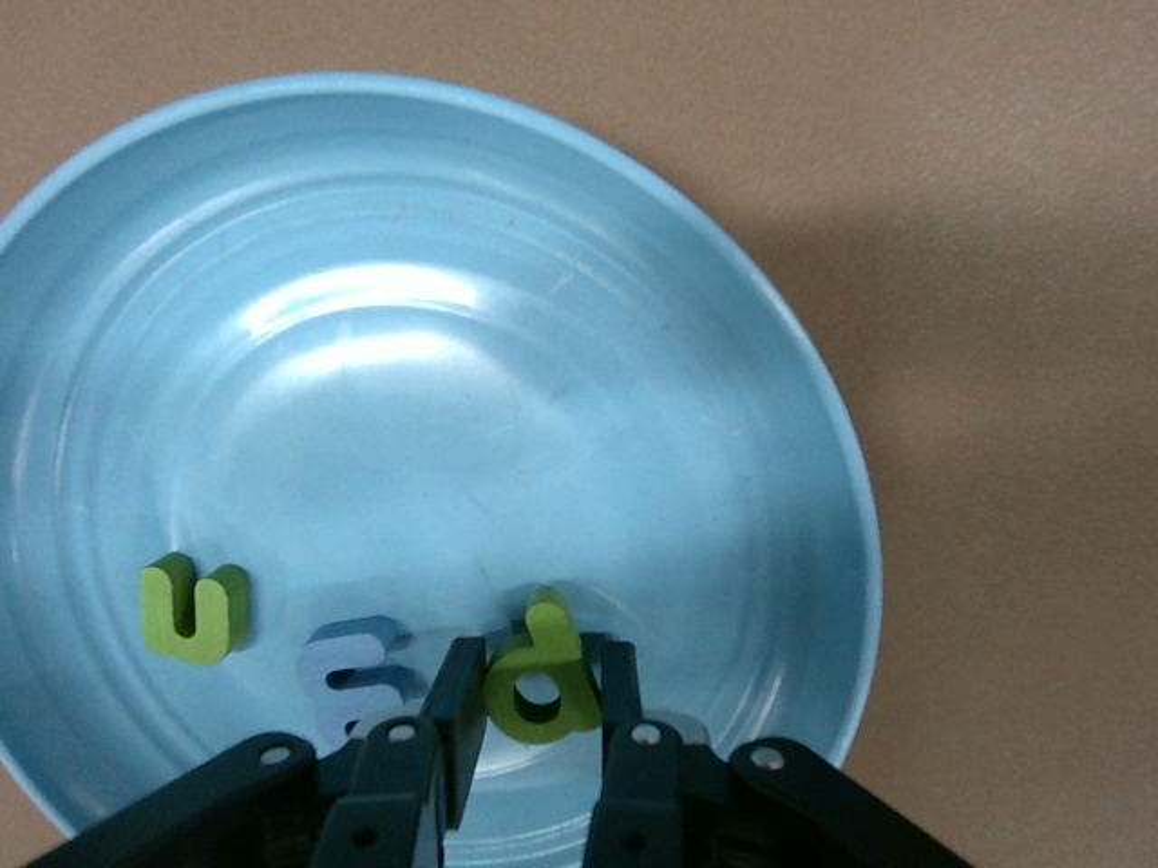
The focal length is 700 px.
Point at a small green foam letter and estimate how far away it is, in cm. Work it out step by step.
Position in the image: (194, 619)
Edge pixels: (142, 608), (248, 608)
Size in pixels = 248 − 142 = 106 px
Real size ≈ 2.4 cm
Depth = focal length × real size / size in pixels = 700 × 2.4 / 106 = 15.8 cm
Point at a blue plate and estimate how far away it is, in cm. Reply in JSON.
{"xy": [375, 342], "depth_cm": 15.1}
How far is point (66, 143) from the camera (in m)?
0.151
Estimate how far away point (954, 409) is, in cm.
14.6
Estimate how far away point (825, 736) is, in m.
0.140
